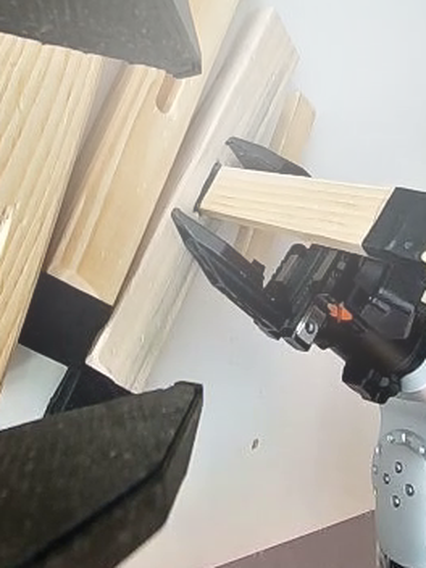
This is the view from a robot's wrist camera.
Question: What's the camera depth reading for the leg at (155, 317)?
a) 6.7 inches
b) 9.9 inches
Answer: b)

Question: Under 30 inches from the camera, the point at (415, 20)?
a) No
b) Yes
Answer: b)

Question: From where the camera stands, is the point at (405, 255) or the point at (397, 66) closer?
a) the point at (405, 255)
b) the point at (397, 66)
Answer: a)

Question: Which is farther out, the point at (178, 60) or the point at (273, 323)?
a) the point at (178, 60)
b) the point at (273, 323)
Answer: b)

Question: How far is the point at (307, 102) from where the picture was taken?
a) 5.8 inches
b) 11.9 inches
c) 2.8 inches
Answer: b)

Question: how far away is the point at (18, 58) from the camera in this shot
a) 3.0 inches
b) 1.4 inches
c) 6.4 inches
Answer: c)

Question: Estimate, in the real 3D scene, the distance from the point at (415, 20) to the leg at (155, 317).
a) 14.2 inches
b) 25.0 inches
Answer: a)

